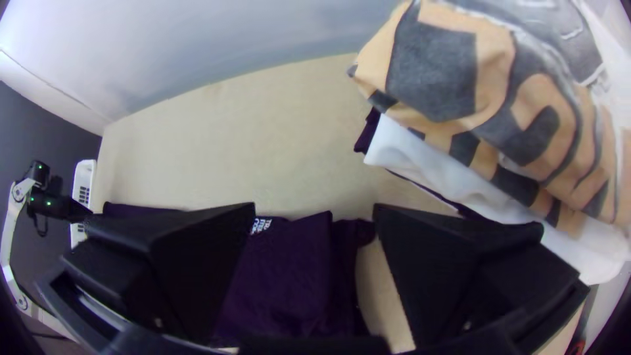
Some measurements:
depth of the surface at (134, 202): 35.6 centimeters
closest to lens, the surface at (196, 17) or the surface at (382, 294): the surface at (382, 294)
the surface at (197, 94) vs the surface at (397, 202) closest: the surface at (397, 202)
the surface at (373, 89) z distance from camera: 10.2 centimeters
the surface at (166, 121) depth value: 38.4 centimeters
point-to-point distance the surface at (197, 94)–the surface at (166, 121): 9.4 centimeters
